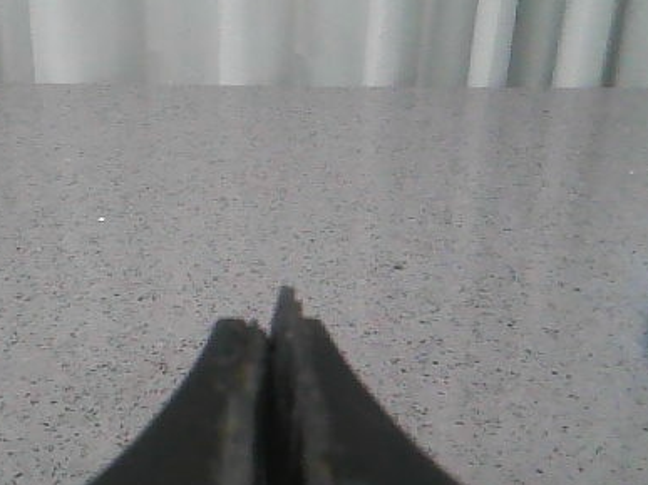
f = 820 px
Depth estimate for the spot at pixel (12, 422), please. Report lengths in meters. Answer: 0.350 m
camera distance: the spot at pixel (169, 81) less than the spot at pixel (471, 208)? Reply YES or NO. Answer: NO
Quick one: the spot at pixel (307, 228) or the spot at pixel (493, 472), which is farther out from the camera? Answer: The spot at pixel (307, 228)
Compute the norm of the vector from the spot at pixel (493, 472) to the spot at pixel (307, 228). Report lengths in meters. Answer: 0.216 m
